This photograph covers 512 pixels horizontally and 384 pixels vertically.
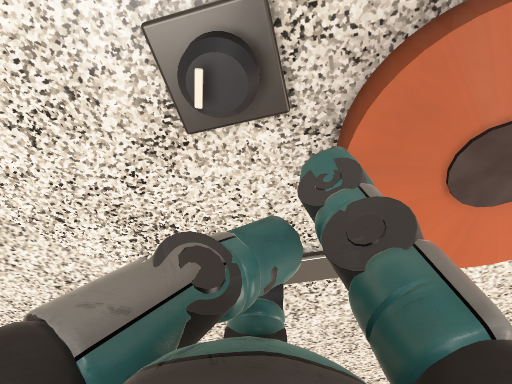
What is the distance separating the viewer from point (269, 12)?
0.25 m

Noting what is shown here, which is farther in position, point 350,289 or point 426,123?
point 426,123

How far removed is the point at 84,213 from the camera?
394 millimetres

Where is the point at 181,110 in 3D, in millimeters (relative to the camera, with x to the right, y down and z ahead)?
(-66, -73, 300)

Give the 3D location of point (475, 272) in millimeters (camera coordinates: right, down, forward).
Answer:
(289, 106, 445)

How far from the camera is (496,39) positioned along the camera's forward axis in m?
0.23

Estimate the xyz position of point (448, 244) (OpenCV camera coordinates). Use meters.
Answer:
(0.206, 0.056, 0.362)

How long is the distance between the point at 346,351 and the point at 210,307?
59.5 centimetres

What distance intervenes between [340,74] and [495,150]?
14.5cm

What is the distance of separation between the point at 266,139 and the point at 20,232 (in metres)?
0.33

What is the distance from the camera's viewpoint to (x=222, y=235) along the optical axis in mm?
94

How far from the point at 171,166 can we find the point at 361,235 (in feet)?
0.96

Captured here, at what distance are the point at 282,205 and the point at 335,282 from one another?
16.1cm

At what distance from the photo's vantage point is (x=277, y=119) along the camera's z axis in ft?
1.03

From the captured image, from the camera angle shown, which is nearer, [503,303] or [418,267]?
[418,267]

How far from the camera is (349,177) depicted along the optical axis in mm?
99

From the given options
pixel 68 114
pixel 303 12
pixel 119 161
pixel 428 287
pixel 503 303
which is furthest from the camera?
pixel 503 303

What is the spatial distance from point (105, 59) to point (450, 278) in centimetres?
30.0

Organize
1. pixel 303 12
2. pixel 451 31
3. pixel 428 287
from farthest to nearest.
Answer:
pixel 303 12 → pixel 451 31 → pixel 428 287

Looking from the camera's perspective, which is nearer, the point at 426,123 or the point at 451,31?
the point at 451,31

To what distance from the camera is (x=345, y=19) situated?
0.26m

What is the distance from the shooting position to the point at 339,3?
0.25m

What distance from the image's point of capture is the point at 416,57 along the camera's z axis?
9.50 inches
